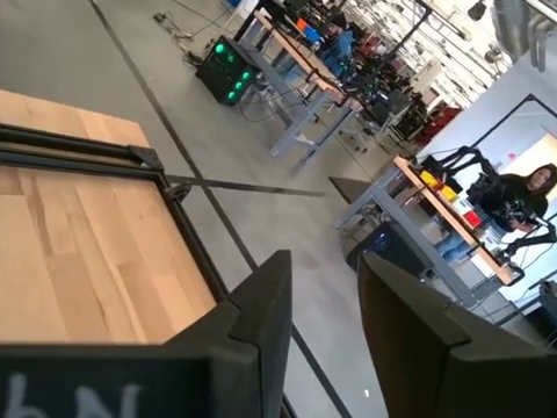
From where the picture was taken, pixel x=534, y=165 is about 3.25 m away.
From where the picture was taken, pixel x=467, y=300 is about 2.95 m away.
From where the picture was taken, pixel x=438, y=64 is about 4.69 m away.
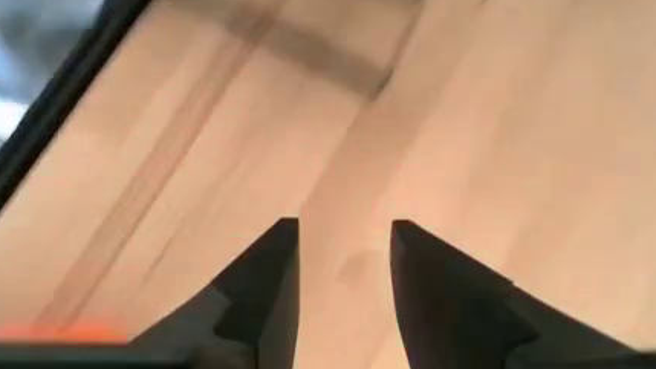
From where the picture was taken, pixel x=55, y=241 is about 0.34 m away.
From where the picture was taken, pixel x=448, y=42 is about 0.39 m away.
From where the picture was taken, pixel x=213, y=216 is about 0.35 m away.
